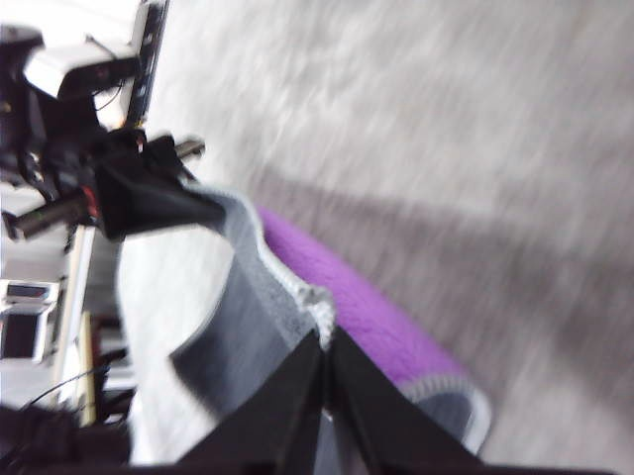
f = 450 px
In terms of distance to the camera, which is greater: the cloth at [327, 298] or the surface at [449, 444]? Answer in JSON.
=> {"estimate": "cloth at [327, 298]"}
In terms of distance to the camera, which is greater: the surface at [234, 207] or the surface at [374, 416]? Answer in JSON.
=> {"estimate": "surface at [234, 207]"}
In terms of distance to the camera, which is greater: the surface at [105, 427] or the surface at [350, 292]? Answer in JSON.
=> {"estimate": "surface at [105, 427]"}
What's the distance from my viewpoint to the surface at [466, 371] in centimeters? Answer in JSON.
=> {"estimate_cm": 14.9}
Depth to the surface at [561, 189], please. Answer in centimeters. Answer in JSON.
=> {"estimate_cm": 13.1}
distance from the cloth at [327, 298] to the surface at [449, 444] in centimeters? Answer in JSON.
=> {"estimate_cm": 6.0}
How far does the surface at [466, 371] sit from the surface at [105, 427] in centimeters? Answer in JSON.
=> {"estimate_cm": 60.2}
